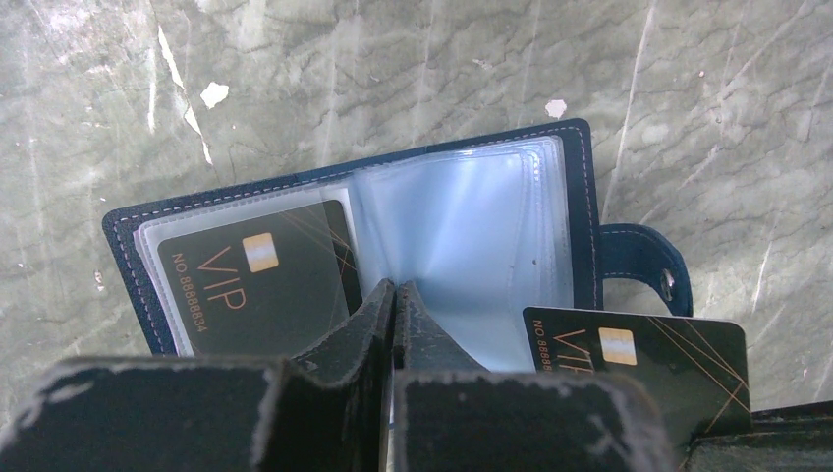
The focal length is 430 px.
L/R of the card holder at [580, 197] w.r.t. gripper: right
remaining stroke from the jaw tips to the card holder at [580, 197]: 2.6 cm
